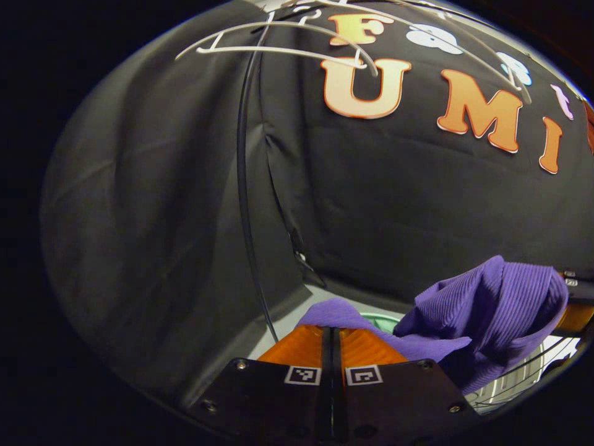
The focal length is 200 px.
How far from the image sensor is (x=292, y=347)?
0.090 metres

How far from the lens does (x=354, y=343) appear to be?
0.297ft

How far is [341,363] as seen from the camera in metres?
0.071

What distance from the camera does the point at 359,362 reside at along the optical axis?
0.230 feet

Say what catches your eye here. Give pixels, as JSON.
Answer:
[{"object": "purple garment", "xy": [489, 310]}]
